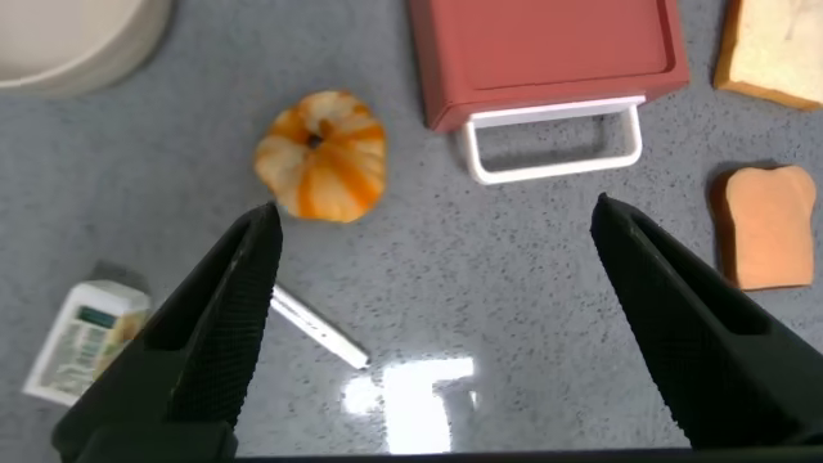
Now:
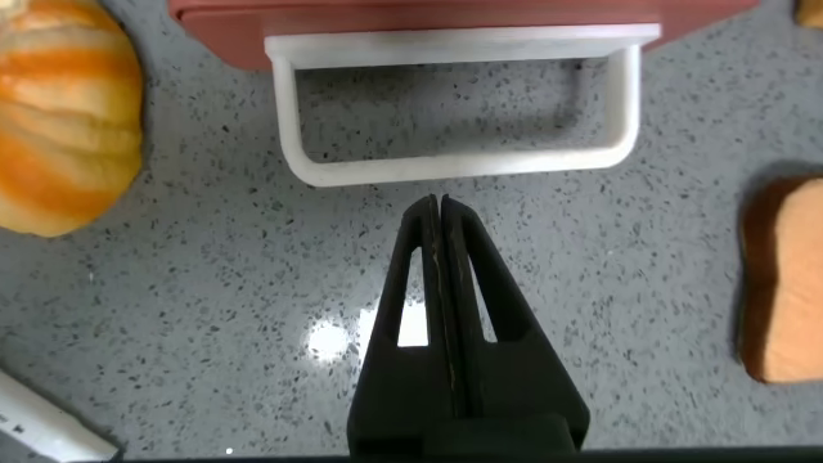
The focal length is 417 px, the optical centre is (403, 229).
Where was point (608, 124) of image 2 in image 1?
[626, 144]
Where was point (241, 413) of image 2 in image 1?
[434, 329]
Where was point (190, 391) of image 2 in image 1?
[405, 317]
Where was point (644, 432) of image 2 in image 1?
hidden
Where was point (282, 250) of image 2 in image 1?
[454, 229]
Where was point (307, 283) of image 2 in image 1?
[469, 247]
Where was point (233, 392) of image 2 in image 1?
[430, 316]
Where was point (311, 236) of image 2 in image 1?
[469, 220]
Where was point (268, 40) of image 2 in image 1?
[472, 115]
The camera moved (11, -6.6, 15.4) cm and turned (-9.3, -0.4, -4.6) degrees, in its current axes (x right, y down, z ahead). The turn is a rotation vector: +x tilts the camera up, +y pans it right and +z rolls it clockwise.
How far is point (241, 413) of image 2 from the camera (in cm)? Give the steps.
Match in image 1: (434, 329)
Lens distortion: small
Corrected for the turn = (434, 329) rotated by (9.3, 0.4, 4.6) degrees = (431, 262)
Parallax in x = 431 - 241 = 190 px
Pixels from centre = 431 - 403 = 28 px
Depth = (focal length * move right - pixels from centre * move ahead) / parallax = (417 * 11 - 28 * 15.4) / 190 = (4587 - 431.2) / 190 = 4155.8 / 190 = 21.9 cm
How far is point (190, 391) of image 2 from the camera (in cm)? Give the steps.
Match in image 1: (405, 317)
Lens distortion: small
Corrected for the turn = (405, 317) rotated by (9.3, 0.4, 4.6) degrees = (404, 248)
Parallax in x = 404 - 190 = 214 px
Pixels from centre = 404 - 403 = 1 px
Depth = (focal length * move right - pixels from centre * move ahead) / parallax = (417 * 11 - 1 * 15.4) / 214 = (4587 - 15.4) / 214 = 4571.6 / 214 = 21.4 cm
